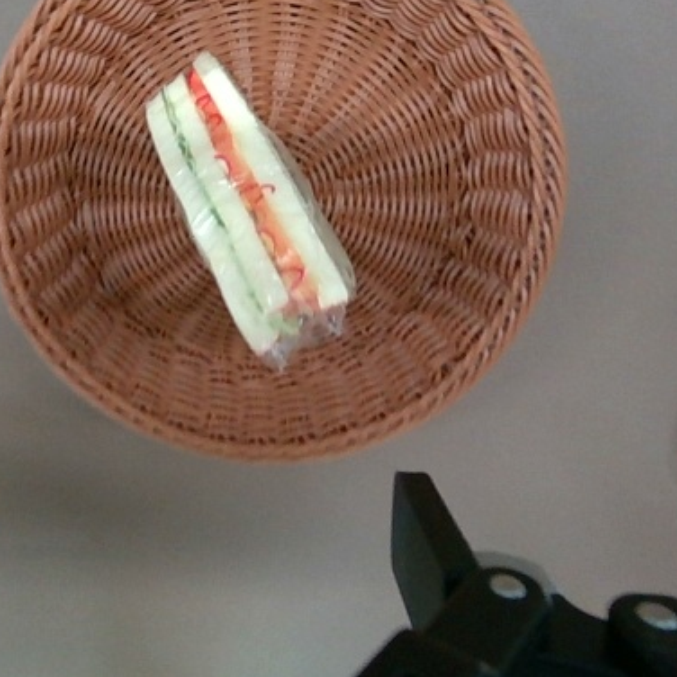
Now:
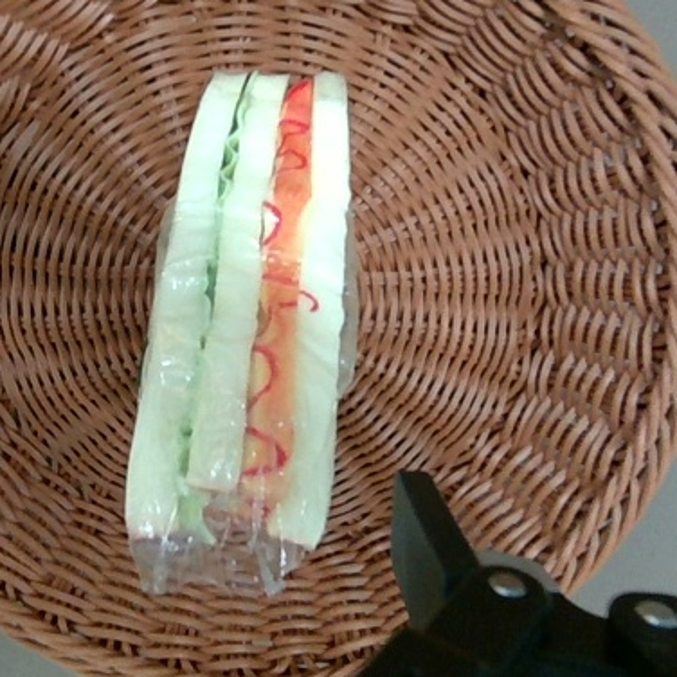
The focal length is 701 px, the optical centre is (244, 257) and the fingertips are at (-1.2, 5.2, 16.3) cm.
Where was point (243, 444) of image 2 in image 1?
[281, 279]
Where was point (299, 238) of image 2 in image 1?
[242, 160]
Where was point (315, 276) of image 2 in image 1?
[263, 173]
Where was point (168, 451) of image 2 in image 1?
[248, 307]
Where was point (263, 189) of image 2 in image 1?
[210, 150]
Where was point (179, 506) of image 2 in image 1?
[271, 326]
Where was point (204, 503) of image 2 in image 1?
[280, 317]
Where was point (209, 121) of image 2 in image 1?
[159, 133]
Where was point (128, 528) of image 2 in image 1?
[255, 351]
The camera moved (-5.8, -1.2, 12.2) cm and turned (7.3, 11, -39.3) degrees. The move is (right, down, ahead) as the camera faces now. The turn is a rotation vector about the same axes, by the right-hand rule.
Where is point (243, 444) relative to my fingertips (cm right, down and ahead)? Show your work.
Match in image 1: (281, 279)
Lens distortion: small
Corrected for the turn = (281, 279) rotated by (-7.3, -11, 39.3) degrees = (103, 337)
Shift in x = 103 - 243 = -140 px
Pixels from centre = 103 - 244 = -141 px
Depth = (focal length * move right - pixels from centre * move ahead) / shift = (701 * (-5.8) - (-141) * 12.2) / (-140) = (-4065.8 - (-1720.2)) / (-140) = -2345.6 / (-140) = 16.8 cm
Right of the camera = (x - centre x) * depth / focal length = (243 - 244) * 16.8 / 701 = 0.0 cm
Down from the camera = (y - centre y) * depth / focal length = (444 - 257) * 16.8 / 701 = 4.5 cm
From the fingertips = (right, down, depth) - fingertips = (0.0, 4.5, 16.8) - (-1.2, 5.2, 16.3) = (1.2, -0.7, 0.5) cm
Between the fingers? maybe
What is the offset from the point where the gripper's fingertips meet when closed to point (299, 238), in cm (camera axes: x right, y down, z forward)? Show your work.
Match in image 1: (242, 160)
Lens distortion: small
Corrected for the turn = (242, 160) rotated by (-7.3, -11, 39.3) degrees = (150, 219)
Shift in x = 150 - 299 = -149 px
Pixels from centre = 150 - 244 = -94 px
Depth = (focal length * move right - pixels from centre * move ahead) / shift = (701 * (-5.8) - (-94) * 12.2) / (-149) = (-4065.8 - (-1146.8)) / (-149) = -2919 / (-149) = 19.6 cm
Right of the camera = (x - centre x) * depth / focal length = (299 - 244) * 19.6 / 701 = 1.5 cm
Down from the camera = (y - centre y) * depth / focal length = (238 - 257) * 19.6 / 701 = -0.5 cm
From the fingertips = (right, down, depth) - fingertips = (1.5, -0.5, 19.6) - (-1.2, 5.2, 16.3) = (2.7, -5.7, 3.3) cm
Between the fingers? no
